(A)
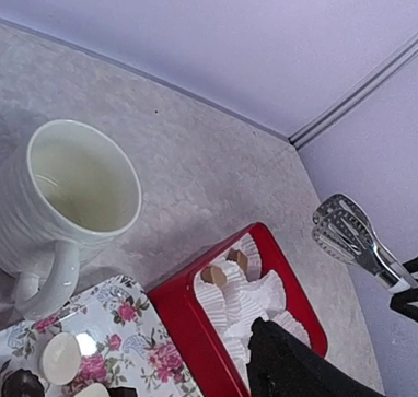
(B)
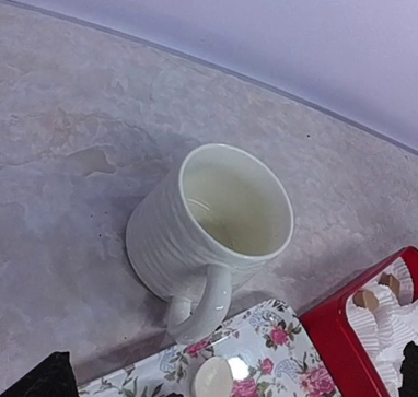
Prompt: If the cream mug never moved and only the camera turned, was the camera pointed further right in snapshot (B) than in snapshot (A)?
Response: No

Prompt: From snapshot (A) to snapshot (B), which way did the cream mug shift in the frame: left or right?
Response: Right

